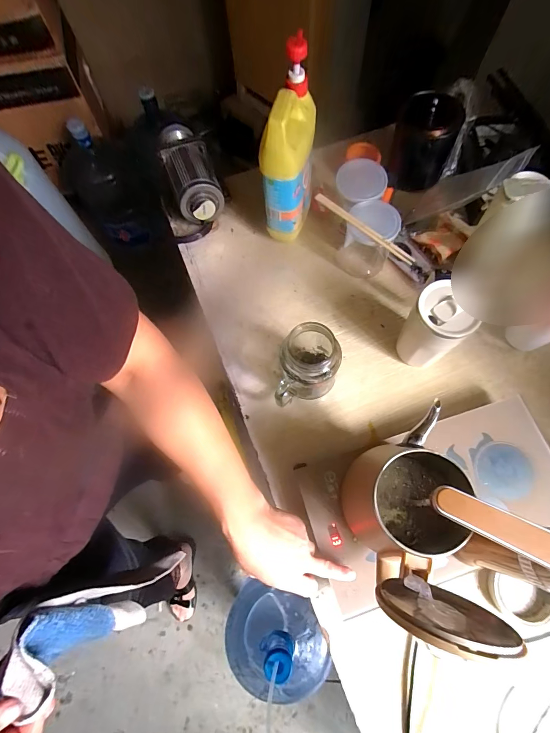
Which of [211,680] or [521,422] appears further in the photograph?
[211,680]

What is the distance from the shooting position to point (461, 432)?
47.0 cm

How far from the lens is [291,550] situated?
1.192 feet

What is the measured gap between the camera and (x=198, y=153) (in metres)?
0.636

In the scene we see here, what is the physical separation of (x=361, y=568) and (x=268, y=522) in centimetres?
16.3

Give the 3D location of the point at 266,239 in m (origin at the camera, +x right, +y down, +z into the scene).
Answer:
(-0.013, -0.249, 0.676)

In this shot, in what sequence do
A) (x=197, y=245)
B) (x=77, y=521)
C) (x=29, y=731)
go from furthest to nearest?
(x=197, y=245) > (x=77, y=521) > (x=29, y=731)

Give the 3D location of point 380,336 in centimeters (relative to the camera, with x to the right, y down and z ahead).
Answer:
(19.1, -5.2, 58.2)

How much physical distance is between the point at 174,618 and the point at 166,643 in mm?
66

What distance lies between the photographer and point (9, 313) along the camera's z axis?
21.8 centimetres

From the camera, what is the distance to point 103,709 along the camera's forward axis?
0.955 meters

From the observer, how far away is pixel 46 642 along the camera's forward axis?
307 millimetres

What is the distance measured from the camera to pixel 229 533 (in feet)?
1.126

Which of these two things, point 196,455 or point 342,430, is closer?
point 196,455

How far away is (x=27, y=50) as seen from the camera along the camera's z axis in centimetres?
119.6

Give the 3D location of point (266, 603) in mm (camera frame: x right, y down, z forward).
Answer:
(-17, 556, 736)

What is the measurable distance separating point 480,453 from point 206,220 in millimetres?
643

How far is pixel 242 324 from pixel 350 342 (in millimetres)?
198

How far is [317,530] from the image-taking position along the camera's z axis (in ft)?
1.417

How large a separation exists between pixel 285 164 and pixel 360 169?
175 millimetres

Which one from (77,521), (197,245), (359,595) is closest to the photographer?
(77,521)

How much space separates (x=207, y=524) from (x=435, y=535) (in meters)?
0.949

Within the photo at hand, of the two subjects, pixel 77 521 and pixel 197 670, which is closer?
pixel 77 521
